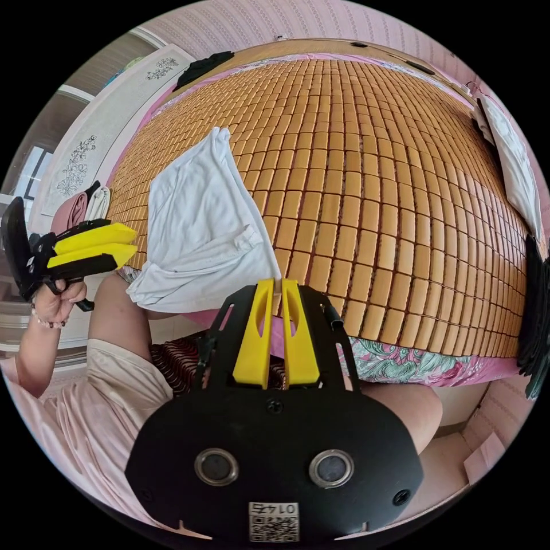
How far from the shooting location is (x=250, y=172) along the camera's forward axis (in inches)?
8.46

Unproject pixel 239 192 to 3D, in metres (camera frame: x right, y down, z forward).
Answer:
(-0.053, -0.128, 0.212)

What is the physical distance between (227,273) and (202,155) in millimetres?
252

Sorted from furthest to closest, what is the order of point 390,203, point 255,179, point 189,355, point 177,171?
point 189,355 > point 177,171 > point 255,179 > point 390,203

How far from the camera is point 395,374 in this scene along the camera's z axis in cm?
15.4

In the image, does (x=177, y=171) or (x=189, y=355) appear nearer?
(x=177, y=171)

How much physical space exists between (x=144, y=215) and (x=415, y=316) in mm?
546

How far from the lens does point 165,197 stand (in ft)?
0.852

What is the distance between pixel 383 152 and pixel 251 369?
29.0cm

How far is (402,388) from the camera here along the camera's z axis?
0.519 ft

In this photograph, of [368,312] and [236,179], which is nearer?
[368,312]

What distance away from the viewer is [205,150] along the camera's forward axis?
239 millimetres

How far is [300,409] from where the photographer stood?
42 millimetres

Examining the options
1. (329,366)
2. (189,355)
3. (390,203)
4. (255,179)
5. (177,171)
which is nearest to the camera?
(329,366)

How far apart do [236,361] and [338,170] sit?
237 millimetres

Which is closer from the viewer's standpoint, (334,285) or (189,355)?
(334,285)

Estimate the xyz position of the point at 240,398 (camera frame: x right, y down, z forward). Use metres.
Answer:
(-0.012, 0.041, 0.046)

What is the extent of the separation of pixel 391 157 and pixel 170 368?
1.855 feet

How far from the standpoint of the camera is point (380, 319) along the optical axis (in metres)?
0.155

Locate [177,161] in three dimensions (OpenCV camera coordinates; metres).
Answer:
(-0.211, -0.254, 0.251)

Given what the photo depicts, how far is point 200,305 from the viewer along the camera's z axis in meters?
0.217

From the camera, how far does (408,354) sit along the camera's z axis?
144mm

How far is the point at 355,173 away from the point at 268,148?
145 mm
